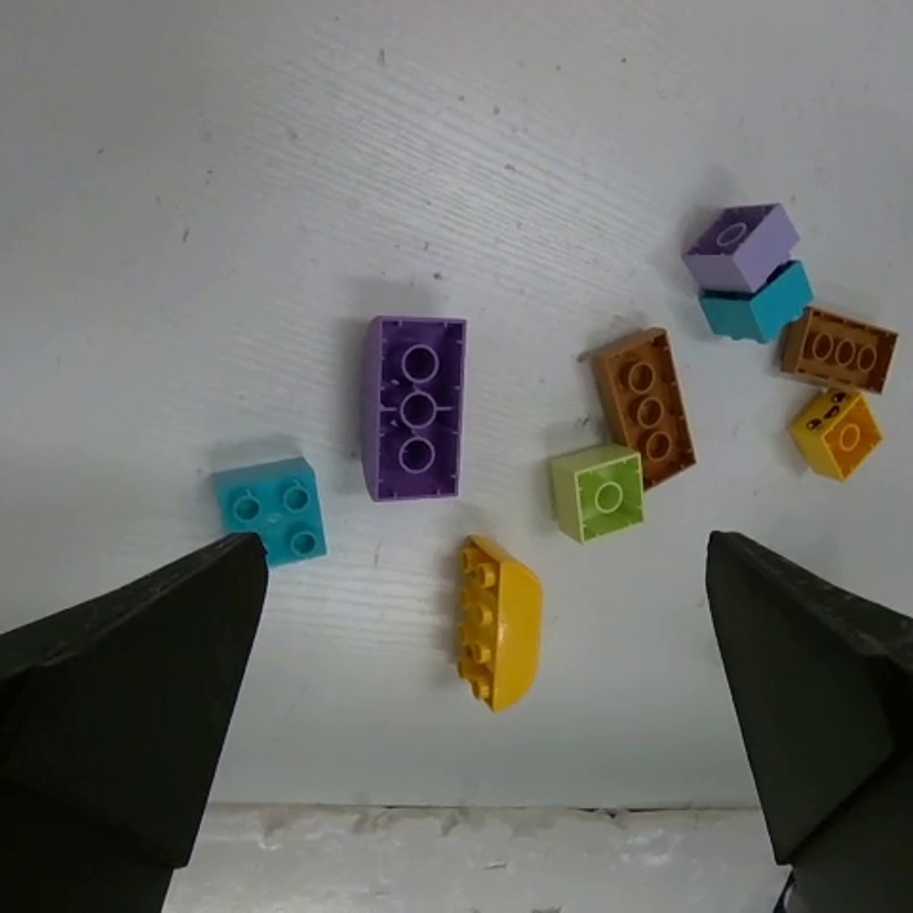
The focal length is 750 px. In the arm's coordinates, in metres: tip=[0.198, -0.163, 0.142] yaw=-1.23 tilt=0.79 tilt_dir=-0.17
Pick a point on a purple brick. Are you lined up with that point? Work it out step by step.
Purple brick: pixel (413, 352)
Where the gripper would land if lowered straight down: (327, 437)
Error right in the picture ≈ 0.030 m
Error up in the picture ≈ 0.030 m
Picture right, in the arm's axes = (cos(yaw), sin(yaw)) = (cos(-1.23), sin(-1.23)) = (0.334, -0.942)
Picture up, in the arm's axes = (-sin(yaw), cos(yaw)) = (0.942, 0.334)
Move = error right * picture right + error up * picture up = 0.030 * (0.334, -0.942) + 0.030 * (0.942, 0.334) = (0.038, -0.018) m
Goal = tip + move = (0.198, -0.163) + (0.038, -0.018) = (0.236, -0.181) m
Distance to move = sqrt(0.038^2 + (-0.018)^2) = 0.042 m
Lined up (within 0.02 m)? 0.042 >= 0.02, so no
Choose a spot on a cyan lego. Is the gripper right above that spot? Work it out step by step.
Cyan lego: pixel (269, 499)
Where the gripper would land if lowered straight down: (327, 437)
Error right in the picture ≈ -0.024 m
Error up in the picture ≈ -0.017 m
Picture right, in the arm's axes = (cos(yaw), sin(yaw)) = (cos(-1.23), sin(-1.23)) = (0.334, -0.942)
Picture up, in the arm's axes = (-sin(yaw), cos(yaw)) = (0.942, 0.334)
Move = error right * picture right + error up * picture up = -0.024 * (0.334, -0.942) + (-0.017) * (0.942, 0.334) = (-0.024, 0.017) m
Goal = tip + move = (0.198, -0.163) + (-0.024, 0.017) = (0.174, -0.146) m
Distance to move = sqrt((-0.024)^2 + 0.017^2) = 0.029 m
Lined up (within 0.02 m)? 0.029 >= 0.02, so no
